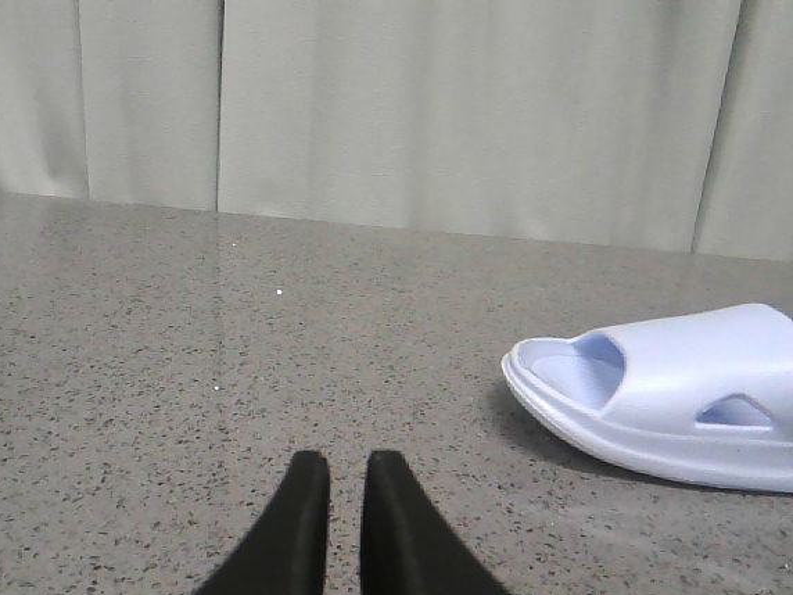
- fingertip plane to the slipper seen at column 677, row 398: 0.15 m.
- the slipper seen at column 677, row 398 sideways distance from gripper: 0.13 m to the right.
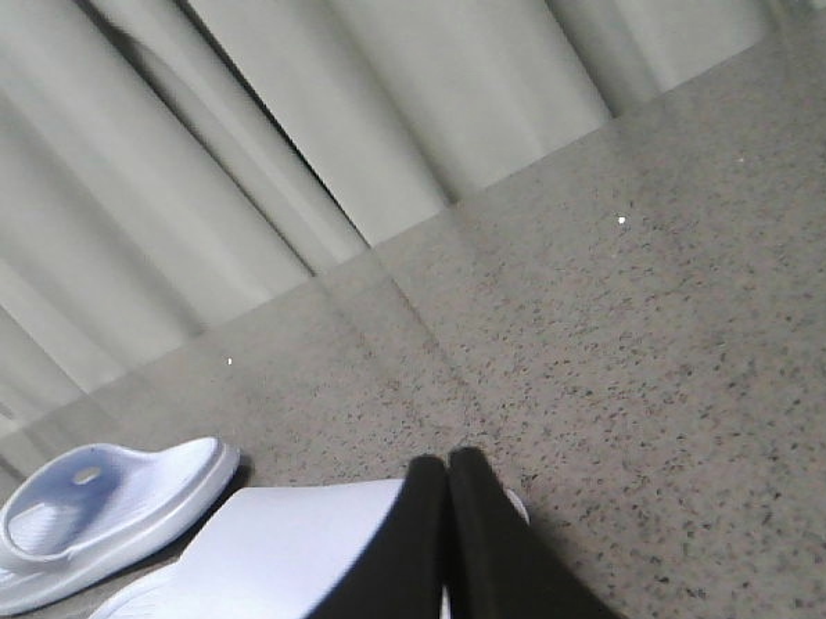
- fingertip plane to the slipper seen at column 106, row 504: 0.27 m.
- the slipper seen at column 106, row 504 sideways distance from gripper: 0.21 m to the left.
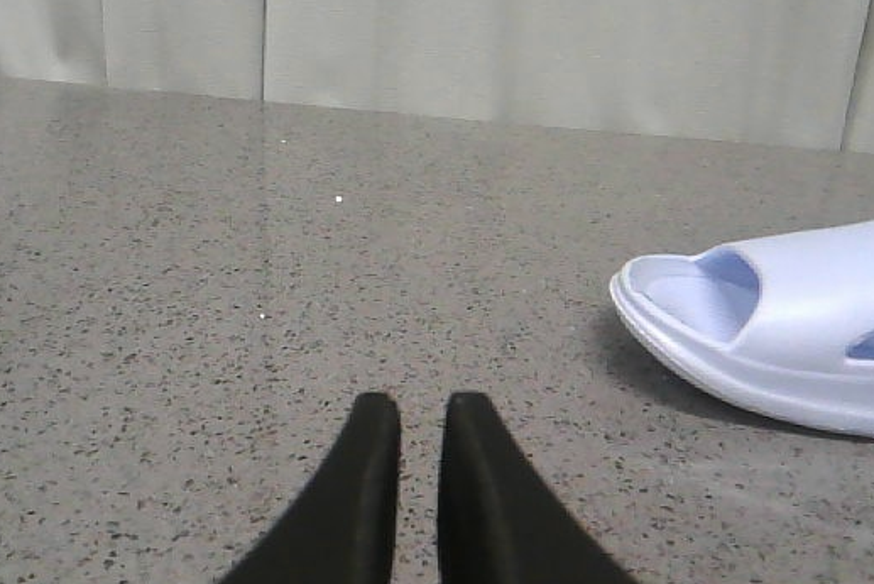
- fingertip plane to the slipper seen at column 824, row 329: 0.15 m.
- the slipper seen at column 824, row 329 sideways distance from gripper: 0.13 m to the right.
